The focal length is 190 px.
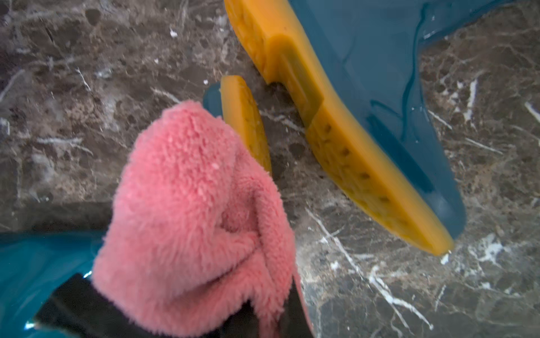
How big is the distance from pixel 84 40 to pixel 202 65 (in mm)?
126

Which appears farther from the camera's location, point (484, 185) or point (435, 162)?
point (484, 185)

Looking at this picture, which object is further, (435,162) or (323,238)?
(323,238)

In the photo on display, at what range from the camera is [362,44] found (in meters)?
0.131

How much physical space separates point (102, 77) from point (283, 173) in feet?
0.691

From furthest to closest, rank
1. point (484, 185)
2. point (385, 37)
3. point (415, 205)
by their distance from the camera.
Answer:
point (484, 185) → point (385, 37) → point (415, 205)

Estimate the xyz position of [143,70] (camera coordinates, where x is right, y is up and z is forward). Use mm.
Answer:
(-130, 94, 195)

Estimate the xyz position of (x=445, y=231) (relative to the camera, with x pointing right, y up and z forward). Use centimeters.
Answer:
(10.2, -3.4, 10.9)

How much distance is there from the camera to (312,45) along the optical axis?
0.421 feet

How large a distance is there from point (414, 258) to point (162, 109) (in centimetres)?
29.7

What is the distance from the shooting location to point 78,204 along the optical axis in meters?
0.199

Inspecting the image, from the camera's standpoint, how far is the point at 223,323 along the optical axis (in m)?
0.062

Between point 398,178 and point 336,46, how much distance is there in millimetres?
90

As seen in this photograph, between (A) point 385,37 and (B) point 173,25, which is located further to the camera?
(B) point 173,25

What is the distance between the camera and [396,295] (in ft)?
0.640

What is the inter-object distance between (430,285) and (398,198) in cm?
16.1

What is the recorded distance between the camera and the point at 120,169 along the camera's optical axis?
7.77 inches

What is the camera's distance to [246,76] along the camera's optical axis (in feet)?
0.636

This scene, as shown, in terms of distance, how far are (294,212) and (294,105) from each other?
0.334 ft

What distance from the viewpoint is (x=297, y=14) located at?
0.131m

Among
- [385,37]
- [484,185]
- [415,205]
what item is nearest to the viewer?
[415,205]

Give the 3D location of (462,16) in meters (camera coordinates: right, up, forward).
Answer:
(0.163, 0.118, 0.158)

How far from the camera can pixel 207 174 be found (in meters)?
0.060
